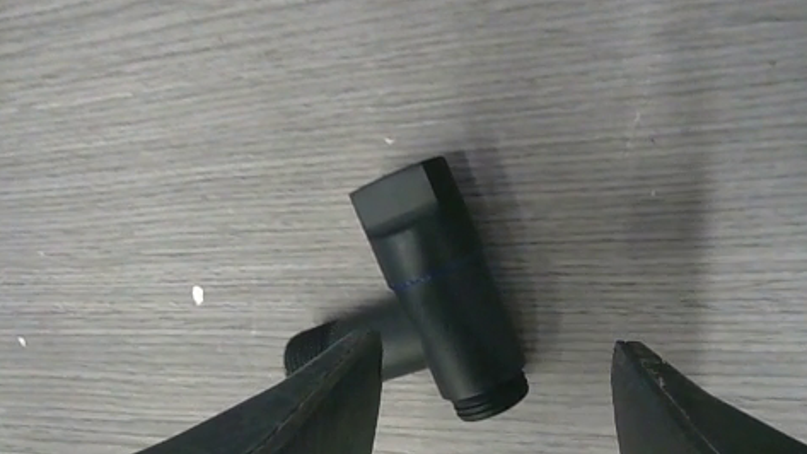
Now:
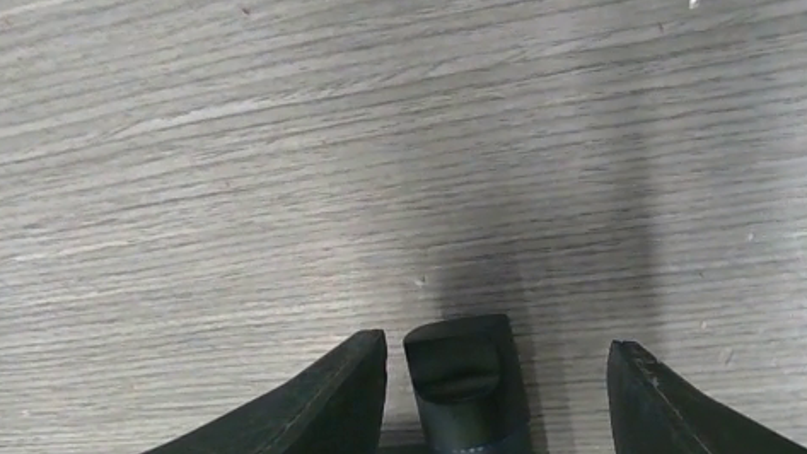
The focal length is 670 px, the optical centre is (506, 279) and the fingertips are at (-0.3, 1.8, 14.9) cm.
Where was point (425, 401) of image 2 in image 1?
[377, 243]
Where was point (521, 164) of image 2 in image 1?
[487, 25]
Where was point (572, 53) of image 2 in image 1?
out of view
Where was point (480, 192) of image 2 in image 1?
[449, 51]
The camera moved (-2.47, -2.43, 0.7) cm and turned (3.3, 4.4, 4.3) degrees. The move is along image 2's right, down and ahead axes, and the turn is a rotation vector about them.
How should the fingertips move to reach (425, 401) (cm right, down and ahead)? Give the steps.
Same point in image 1: (377, 243)
Lens distortion: small
With the camera's turn undone = (377, 243) rotated by (-3.3, -4.4, -4.3) degrees = (322, 293)
Parallax in y = 293 - 401 = -108 px
Pixels from centre = 293 - 279 = 14 px
Depth = (focal length · move down - pixels from centre · move ahead) / parallax = (670 · (-2.43) - 14 · 0.7) / (-108) = (-1628.1 - 9.8) / (-108) = -1637.9 / (-108) = 15.2 cm
Right of the camera = (x - centre x) · depth / focal length = (425 - 506) · 15.2 / 670 = -1.8 cm
Down from the camera = (y - centre y) · depth / focal length = (401 - 279) · 15.2 / 670 = 2.8 cm
From the fingertips = (right, down, depth) - fingertips = (-1.8, 2.8, 15.2) - (-0.3, 1.8, 14.9) = (-1.5, 1.0, 0.3) cm
Between the fingers? yes
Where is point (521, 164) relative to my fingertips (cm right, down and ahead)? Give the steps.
Same point in image 1: (487, 25)
Lens distortion: small
With the camera's turn undone = (487, 25) rotated by (-3.3, -4.4, -4.3) degrees = (419, 71)
Parallax in x = 419 - 521 = -102 px
Pixels from centre = 419 - 506 = -87 px
Depth = (focal length · move right - pixels from centre · move ahead) / parallax = (670 · (-2.47) - (-87) · 0.7) / (-102) = (-1654.9 - (-60.9)) / (-102) = -1594 / (-102) = 15.6 cm
Right of the camera = (x - centre x) · depth / focal length = (521 - 506) · 15.6 / 670 = 0.3 cm
Down from the camera = (y - centre y) · depth / focal length = (164 - 279) · 15.6 / 670 = -2.7 cm
From the fingertips = (right, down, depth) - fingertips = (0.3, -2.7, 15.6) - (-0.3, 1.8, 14.9) = (0.6, -4.5, 0.7) cm
Between the fingers? no
